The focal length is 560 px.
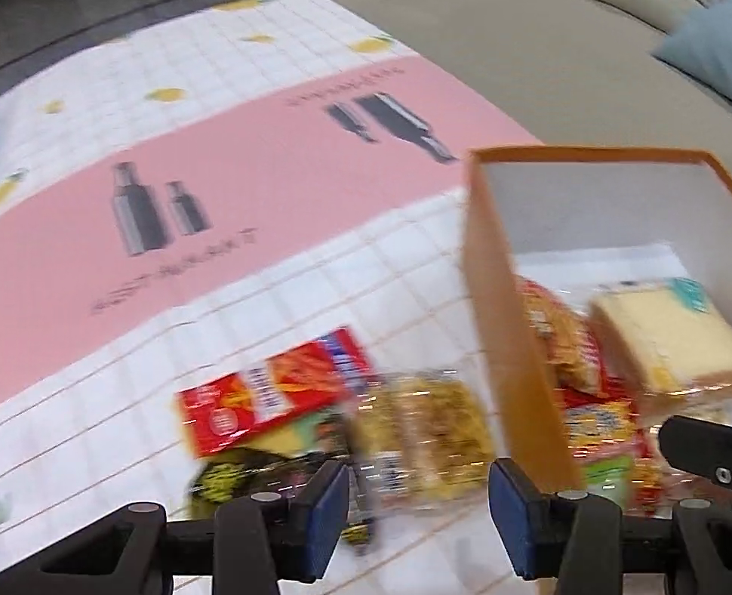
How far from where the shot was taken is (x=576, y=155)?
39.4cm

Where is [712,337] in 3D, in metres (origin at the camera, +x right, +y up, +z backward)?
(0.251, -0.026, -0.355)

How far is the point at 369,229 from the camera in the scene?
19.84 inches

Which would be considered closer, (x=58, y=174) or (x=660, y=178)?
(x=660, y=178)

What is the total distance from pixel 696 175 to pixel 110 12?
275.2cm

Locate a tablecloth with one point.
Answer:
(233, 196)

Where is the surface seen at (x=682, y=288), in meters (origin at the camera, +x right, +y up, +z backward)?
(0.250, 0.010, -0.398)

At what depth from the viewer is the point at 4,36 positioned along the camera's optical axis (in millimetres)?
2374

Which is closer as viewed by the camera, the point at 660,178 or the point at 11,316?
the point at 660,178

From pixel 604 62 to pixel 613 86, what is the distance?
0.071 m

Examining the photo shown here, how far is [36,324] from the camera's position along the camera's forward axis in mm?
460

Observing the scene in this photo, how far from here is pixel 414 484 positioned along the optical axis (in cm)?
31.5

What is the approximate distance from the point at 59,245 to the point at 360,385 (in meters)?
0.366

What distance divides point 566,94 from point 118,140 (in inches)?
22.46

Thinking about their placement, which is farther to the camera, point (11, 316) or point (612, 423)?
point (11, 316)

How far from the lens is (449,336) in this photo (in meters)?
0.422

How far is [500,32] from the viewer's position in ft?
2.575

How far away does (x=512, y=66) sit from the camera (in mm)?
714
